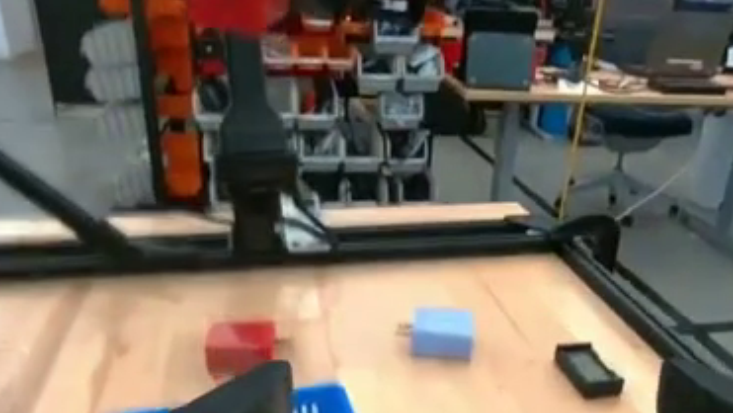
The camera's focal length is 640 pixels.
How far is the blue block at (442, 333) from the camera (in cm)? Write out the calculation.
Real size ≈ 5.3 cm
Edge pixels: (411, 333), (473, 333)
Size in the image = 473 - 411 = 62 px
Depth = focal length · real size / size in the image = 640 · 5.3 / 62 = 54.7 cm
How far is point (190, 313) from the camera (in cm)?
61.4
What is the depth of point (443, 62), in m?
2.320
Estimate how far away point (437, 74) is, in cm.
215.6
